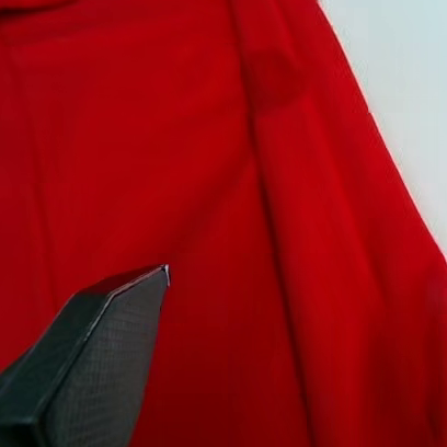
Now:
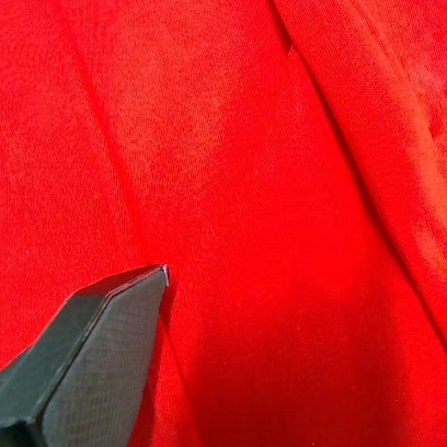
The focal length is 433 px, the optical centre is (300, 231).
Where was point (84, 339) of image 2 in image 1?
on the gripper
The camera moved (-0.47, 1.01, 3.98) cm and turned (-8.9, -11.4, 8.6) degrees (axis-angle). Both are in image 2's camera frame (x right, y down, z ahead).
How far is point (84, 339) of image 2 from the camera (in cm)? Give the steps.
In image 1: it moves with the camera, so can't triangulate
Depth ~ 6.4 cm
